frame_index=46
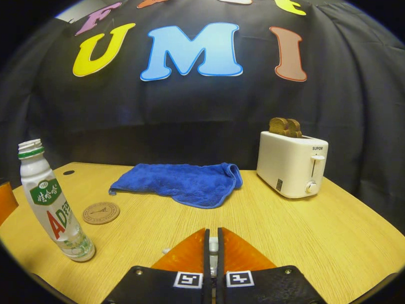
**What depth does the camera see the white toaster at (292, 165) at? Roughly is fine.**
I'd say 33cm.

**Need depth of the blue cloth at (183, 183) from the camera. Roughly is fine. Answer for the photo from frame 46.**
40cm from the camera.

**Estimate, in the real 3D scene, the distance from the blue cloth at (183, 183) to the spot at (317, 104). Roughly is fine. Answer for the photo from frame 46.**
About 66cm apart.

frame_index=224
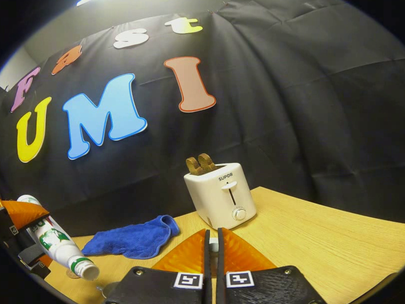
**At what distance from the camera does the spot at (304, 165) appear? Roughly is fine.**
Approximately 49cm.

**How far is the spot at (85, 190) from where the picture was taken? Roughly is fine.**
Around 49cm.

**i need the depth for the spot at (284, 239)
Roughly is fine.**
Looks like 23cm.

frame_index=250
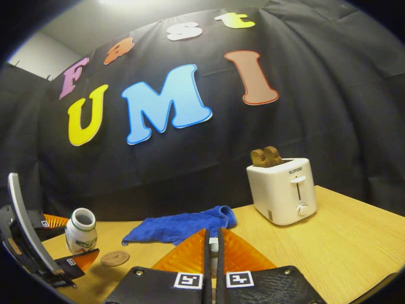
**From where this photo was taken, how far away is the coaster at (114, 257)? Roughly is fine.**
It's roughly 28cm from the lens.

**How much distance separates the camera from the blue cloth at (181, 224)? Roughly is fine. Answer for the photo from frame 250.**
The blue cloth at (181, 224) sits about 43cm away.

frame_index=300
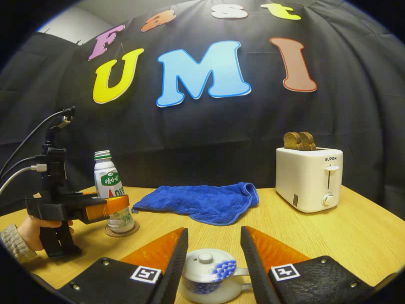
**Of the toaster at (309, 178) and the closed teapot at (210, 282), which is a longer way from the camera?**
It would be the toaster.

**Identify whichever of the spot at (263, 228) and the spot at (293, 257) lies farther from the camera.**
The more distant is the spot at (263, 228).

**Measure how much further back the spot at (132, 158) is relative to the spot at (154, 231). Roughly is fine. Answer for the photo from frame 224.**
16cm.

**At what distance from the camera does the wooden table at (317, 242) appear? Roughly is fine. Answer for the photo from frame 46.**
Around 17cm.

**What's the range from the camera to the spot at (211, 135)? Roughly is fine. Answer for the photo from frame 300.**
58cm or so.

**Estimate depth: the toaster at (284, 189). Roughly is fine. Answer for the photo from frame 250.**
It's about 31cm away.

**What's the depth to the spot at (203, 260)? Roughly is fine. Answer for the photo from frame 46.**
The depth is 8cm.

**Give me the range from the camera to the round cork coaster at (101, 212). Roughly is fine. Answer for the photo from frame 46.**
The round cork coaster at (101, 212) sits about 27cm away.

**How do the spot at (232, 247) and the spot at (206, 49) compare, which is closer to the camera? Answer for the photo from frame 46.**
Closer: the spot at (232, 247)

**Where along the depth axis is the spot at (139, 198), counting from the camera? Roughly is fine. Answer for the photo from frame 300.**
Around 53cm.

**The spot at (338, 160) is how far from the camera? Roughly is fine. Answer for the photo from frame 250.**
45cm, roughly.

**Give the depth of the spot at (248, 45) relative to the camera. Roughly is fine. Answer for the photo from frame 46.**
48cm.

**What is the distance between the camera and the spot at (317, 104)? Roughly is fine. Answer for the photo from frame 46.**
The camera is 53cm from the spot at (317, 104).

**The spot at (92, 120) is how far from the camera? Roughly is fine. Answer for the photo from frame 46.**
55cm or so.

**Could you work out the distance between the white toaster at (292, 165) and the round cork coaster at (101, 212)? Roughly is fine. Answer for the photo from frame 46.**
Approximately 44cm.

